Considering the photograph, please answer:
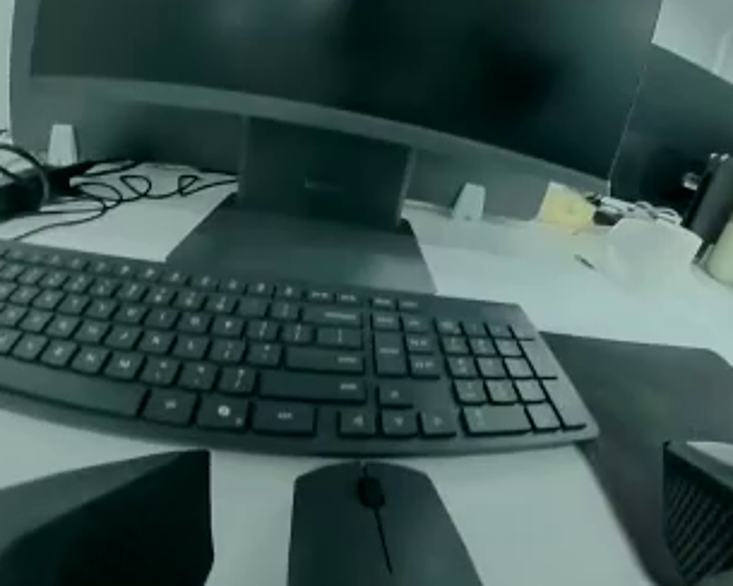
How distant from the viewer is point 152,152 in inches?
18.61

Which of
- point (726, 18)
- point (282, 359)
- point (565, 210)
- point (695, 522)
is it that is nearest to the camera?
point (695, 522)

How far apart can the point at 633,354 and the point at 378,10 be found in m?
0.354

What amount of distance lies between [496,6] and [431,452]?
31.6 cm

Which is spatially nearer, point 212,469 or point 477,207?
point 212,469

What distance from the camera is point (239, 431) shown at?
156 millimetres

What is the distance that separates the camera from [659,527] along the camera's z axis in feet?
0.412

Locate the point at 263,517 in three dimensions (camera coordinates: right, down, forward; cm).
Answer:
(-4.4, 8.7, 13.4)

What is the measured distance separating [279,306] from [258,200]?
185 mm

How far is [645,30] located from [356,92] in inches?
11.00

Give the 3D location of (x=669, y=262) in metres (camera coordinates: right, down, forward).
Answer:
(0.372, -0.035, 0.349)

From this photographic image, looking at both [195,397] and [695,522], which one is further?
[195,397]

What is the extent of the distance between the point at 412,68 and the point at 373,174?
124 mm

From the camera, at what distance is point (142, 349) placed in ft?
0.596

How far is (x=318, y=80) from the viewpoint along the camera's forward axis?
0.254 m

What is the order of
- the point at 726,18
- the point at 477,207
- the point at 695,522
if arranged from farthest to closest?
the point at 726,18 → the point at 477,207 → the point at 695,522

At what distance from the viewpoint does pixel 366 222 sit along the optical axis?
1.268 ft

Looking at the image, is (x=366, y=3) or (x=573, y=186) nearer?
(x=366, y=3)

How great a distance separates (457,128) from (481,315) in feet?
0.507

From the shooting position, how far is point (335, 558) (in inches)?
4.13

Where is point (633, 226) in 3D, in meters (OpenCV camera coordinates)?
(0.358, -0.090, 0.400)

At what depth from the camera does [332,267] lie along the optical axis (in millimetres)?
300

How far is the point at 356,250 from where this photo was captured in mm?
333
